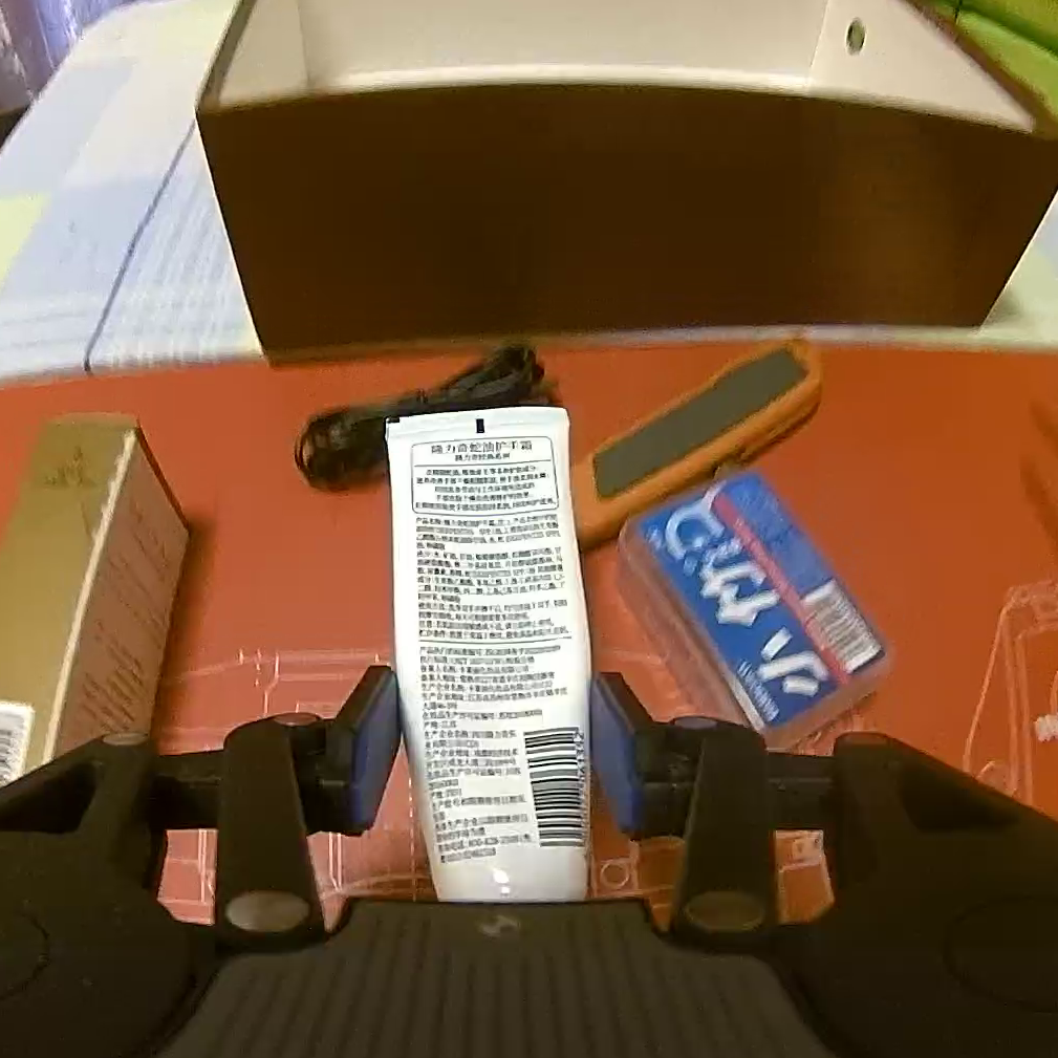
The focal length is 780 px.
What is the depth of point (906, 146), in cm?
23.7
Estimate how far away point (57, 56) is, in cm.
122.3
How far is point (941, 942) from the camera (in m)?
0.050
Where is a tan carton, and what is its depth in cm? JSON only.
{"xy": [67, 588], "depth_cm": 18.6}
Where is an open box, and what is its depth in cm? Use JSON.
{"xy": [623, 221], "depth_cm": 26.6}
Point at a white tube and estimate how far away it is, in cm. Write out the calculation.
Pixel: (487, 630)
Edge pixels: (393, 660), (590, 650)
Size in pixels = √((590 − 393)² + (660 − 650)²) = 197 px
Physical size ≈ 3.9 cm
Distance = focal length × physical size ÷ size in pixels = 780 × 3.9 ÷ 197 = 15.4 cm
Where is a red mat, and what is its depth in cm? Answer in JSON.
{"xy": [990, 483], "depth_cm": 28.2}
